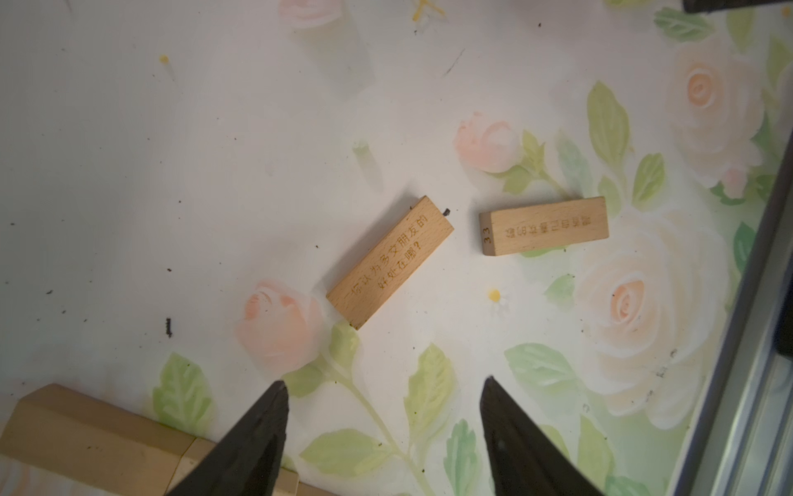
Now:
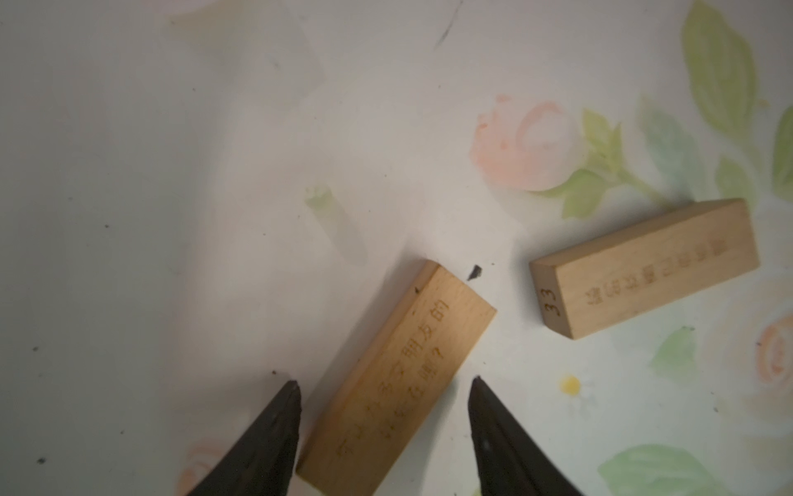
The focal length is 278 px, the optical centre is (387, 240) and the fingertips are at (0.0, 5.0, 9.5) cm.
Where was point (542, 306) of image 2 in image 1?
[483, 240]
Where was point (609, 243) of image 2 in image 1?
[525, 207]
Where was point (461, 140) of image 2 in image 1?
[449, 133]
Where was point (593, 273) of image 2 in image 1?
[512, 219]
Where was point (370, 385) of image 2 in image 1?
[376, 255]
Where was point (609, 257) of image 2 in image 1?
[522, 212]
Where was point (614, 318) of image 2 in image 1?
[520, 248]
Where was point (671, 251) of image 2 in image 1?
[558, 217]
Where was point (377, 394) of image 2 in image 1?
[379, 261]
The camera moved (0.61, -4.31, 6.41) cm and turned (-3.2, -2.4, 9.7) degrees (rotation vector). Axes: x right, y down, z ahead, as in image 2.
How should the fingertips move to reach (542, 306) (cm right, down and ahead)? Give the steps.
In image 1: (483, 240)
Lens distortion: small
With the camera's turn undone = (483, 240) rotated by (3.2, 2.4, -9.7) degrees = (494, 207)
Shift in y = 207 − 306 = -99 px
Pixels from centre = 207 − 240 = -33 px
Depth = (focal length × move down − pixels from centre × move ahead) ÷ shift = (278 × (-4.31) − (-33) × 6.41) ÷ (-99) = (-1198.18 − (-211.53)) ÷ (-99) = -986.65 ÷ (-99) = 10.0 cm
Right of the camera ≈ 5.6 cm
Down from the camera ≈ 2.2 cm
Offset = (right, down, depth) − fingertips = (5.6, 2.2, 10.0) − (0.0, 5.0, 9.5) = (5.6, -2.8, 0.5) cm
Would closing now pinch that exact spot? no
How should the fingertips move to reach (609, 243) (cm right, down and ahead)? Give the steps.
In image 1: (525, 207)
Lens distortion: small
With the camera's turn undone = (525, 207) rotated by (3.2, 2.4, -9.7) degrees = (532, 166)
Shift in x = 532 − 609 = -77 px
Pixels from centre = 532 − 387 = 145 px
Depth = (focal length × move right − pixels from centre × move ahead) ÷ shift = (278 × 0.61 − 145 × 6.41) ÷ (-77) = (169.58 − 929.45) ÷ (-77) = -759.87 ÷ (-77) = 9.9 cm
Right of the camera = (x − centre x) × depth ÷ focal length = (609 − 387) × 9.9 ÷ 278 = 7.9 cm
Down from the camera = (y − centre y) × depth ÷ focal length = (243 − 240) × 9.9 ÷ 278 = 0.1 cm
Offset = (right, down, depth) − fingertips = (7.9, 0.1, 9.9) − (0.0, 5.0, 9.5) = (7.9, -4.9, 0.4) cm
Would closing now pinch that exact spot? no
